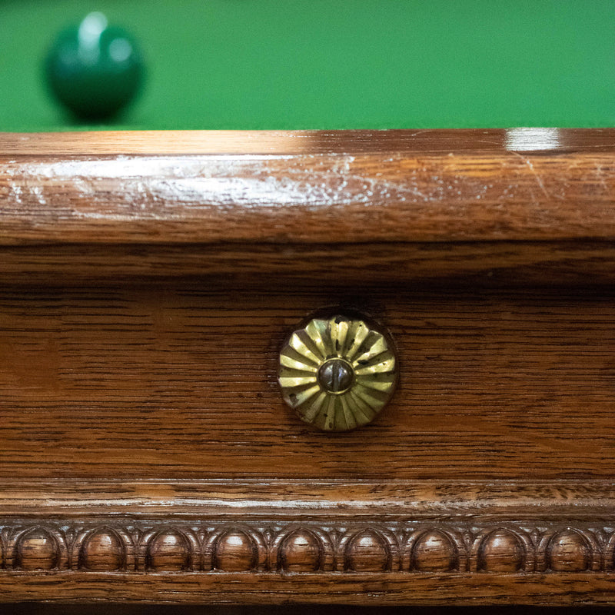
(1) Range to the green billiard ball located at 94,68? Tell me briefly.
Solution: 0.495 meters.
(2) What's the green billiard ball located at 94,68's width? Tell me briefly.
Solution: About 0.054 meters.
